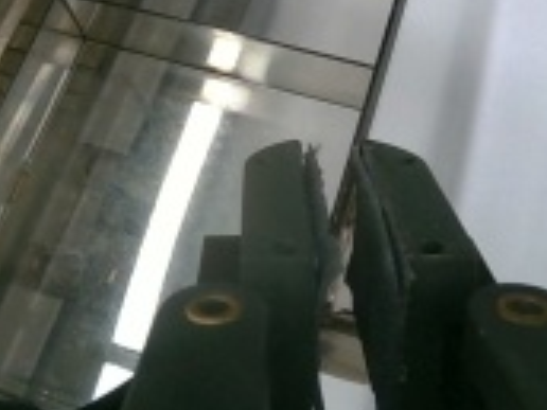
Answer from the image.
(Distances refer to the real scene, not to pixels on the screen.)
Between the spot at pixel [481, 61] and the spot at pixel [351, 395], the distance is 4.4 in.
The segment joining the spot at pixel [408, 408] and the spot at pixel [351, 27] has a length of 6.5 in.
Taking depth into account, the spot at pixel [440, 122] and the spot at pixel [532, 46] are 1.6 in apart.
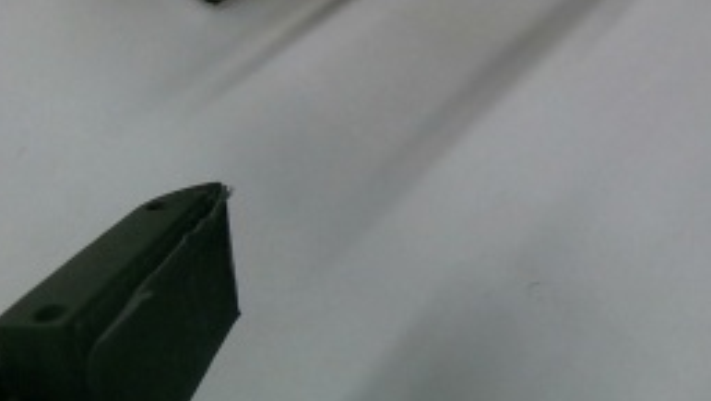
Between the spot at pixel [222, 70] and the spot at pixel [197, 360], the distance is 5.4 in.
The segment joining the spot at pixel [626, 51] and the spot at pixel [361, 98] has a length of 3.6 in.
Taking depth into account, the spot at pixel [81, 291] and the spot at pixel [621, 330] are 5.0 in apart.
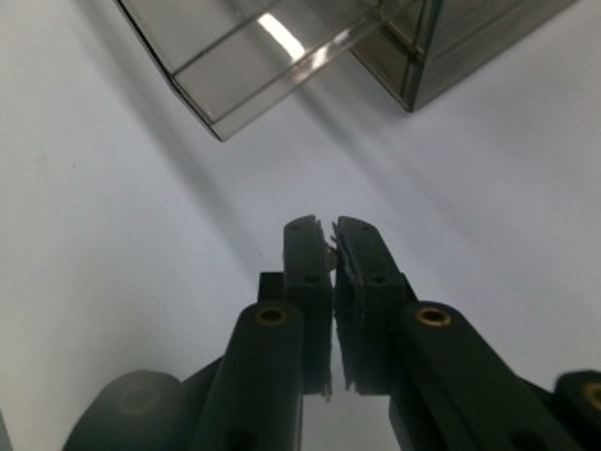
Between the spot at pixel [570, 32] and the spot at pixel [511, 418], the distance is 7.9 in.
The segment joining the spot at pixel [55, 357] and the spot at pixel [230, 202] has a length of 4.2 in.
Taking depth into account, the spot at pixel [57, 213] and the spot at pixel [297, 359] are 7.4 in apart.
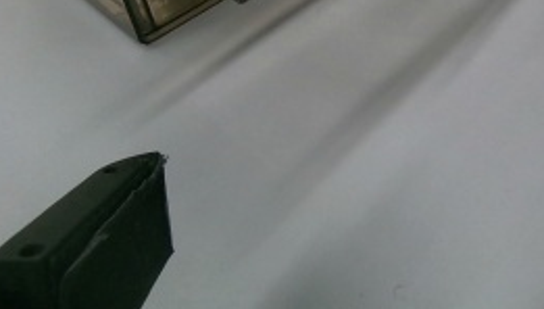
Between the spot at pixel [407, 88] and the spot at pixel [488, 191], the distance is 2.2 in.
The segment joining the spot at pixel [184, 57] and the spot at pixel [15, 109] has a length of 2.8 in.
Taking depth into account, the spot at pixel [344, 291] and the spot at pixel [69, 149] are 4.7 in apart.
